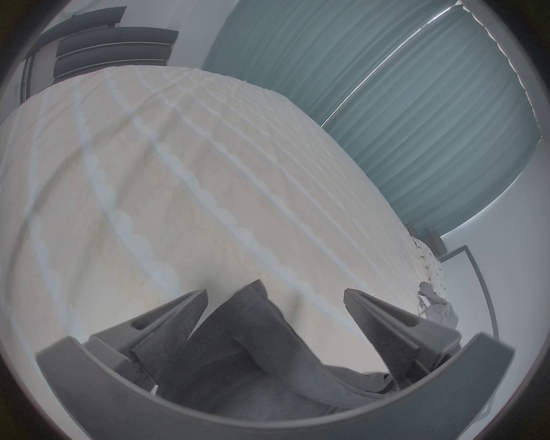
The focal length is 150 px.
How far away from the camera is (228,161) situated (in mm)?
188

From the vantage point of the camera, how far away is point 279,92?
1.131 meters

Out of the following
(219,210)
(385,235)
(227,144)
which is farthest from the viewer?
(385,235)

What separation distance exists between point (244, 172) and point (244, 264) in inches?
4.90

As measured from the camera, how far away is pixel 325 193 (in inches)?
12.12

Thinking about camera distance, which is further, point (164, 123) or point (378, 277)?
point (378, 277)

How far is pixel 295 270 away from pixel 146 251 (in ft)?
0.466

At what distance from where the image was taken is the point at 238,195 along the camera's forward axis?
168 millimetres

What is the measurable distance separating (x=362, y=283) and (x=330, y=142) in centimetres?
77.9

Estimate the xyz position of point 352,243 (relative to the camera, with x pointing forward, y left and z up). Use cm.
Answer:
(26.7, -15.1, -4.6)

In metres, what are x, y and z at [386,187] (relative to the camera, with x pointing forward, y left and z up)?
(1.182, -1.057, 0.309)

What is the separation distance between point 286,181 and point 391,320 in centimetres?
22.4

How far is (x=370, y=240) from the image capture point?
0.336 m

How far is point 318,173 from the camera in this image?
13.72 inches

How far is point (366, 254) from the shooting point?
0.919ft

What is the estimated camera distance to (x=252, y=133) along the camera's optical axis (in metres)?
0.271

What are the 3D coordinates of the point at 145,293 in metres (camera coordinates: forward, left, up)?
(0.075, 0.088, -0.050)

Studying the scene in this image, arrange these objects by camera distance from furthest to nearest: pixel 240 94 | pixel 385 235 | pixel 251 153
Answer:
pixel 385 235 > pixel 240 94 > pixel 251 153

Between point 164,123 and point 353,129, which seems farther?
point 353,129

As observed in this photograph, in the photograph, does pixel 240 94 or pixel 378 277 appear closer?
pixel 378 277

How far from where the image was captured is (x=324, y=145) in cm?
59.5

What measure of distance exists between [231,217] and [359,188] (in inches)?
22.41

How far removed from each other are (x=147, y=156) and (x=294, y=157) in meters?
0.277
